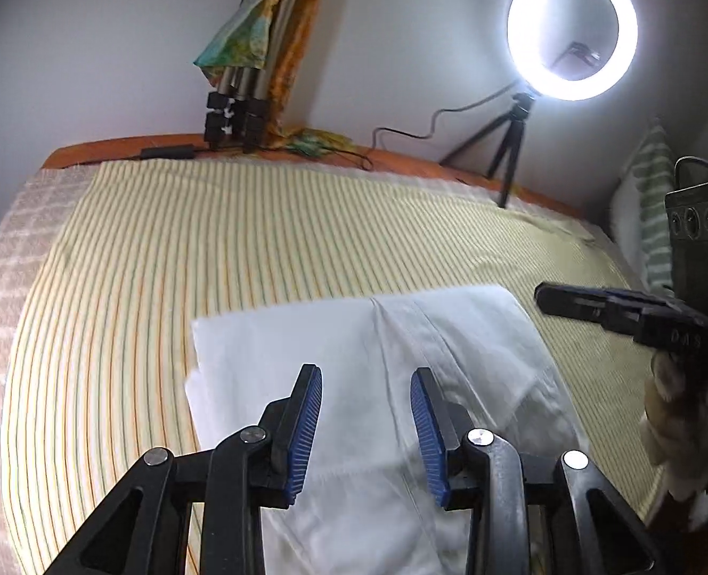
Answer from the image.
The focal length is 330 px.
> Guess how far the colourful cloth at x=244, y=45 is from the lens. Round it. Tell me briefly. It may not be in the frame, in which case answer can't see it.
Looks like 10 inches.
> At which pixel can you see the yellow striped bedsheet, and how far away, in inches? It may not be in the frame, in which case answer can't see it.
x=198, y=238, 10 inches
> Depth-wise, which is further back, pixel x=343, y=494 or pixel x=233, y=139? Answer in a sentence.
My answer is pixel x=233, y=139.
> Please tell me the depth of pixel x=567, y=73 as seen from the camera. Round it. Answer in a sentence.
Pixel x=567, y=73 sits about 14 inches away.
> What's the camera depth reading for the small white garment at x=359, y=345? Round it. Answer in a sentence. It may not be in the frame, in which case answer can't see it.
Its depth is about 9 inches.
